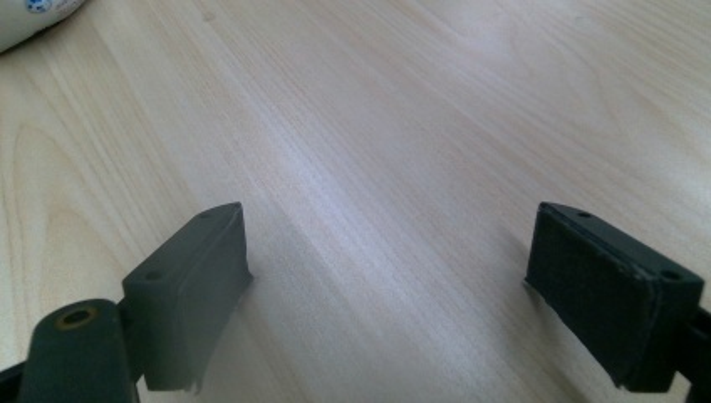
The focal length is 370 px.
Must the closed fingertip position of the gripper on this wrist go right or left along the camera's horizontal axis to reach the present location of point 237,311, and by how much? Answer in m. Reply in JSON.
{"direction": "left", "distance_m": 0.041}

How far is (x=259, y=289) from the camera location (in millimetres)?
103

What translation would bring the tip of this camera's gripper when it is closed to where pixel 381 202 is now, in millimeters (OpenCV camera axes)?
(0, -6, 3)

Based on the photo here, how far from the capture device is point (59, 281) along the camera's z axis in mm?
106

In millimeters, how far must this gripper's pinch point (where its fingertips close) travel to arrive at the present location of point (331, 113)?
47

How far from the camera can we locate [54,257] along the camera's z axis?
109mm

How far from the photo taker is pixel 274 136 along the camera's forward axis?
129mm

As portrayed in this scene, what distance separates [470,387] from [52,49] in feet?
0.662

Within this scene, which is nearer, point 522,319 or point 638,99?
point 522,319

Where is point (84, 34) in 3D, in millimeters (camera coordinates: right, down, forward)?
(-118, -73, 158)

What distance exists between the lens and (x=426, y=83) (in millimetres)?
139

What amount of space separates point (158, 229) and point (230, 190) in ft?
0.081

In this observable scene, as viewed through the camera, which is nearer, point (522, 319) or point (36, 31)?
point (522, 319)

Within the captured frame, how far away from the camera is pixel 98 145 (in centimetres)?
12.9

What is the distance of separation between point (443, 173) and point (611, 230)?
0.179ft

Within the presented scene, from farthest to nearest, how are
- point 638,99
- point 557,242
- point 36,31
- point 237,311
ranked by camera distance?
point 36,31, point 638,99, point 237,311, point 557,242

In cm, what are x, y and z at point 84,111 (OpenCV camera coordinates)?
(-10.2, -3.4, 13.7)

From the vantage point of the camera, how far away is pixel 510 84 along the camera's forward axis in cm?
13.8

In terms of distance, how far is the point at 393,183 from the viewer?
118 mm

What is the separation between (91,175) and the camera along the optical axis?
12.3 cm

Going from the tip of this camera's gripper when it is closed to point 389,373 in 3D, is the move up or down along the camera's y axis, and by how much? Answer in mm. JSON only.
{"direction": "down", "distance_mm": 37}

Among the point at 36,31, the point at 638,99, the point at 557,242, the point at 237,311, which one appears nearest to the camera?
the point at 557,242

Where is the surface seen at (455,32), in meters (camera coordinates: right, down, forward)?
(0.042, -0.071, 0.152)

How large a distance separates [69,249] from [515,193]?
0.139m

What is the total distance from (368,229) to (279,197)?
3.0 centimetres

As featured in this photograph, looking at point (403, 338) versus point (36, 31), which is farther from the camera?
point (36, 31)
